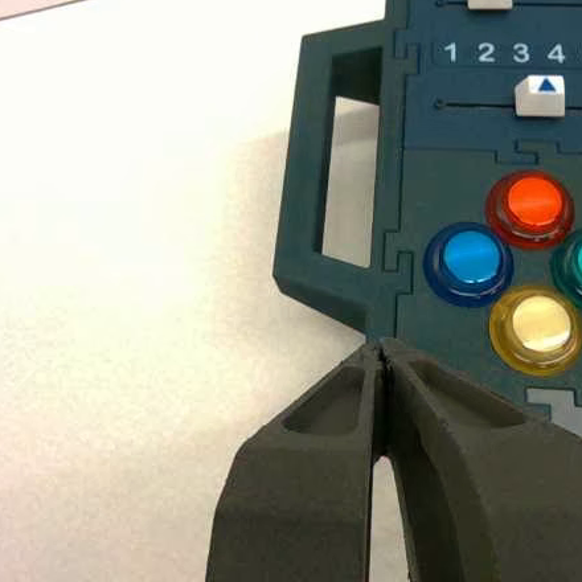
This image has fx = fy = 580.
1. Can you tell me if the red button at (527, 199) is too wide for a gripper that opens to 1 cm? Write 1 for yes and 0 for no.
1
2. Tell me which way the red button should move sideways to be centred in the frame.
left
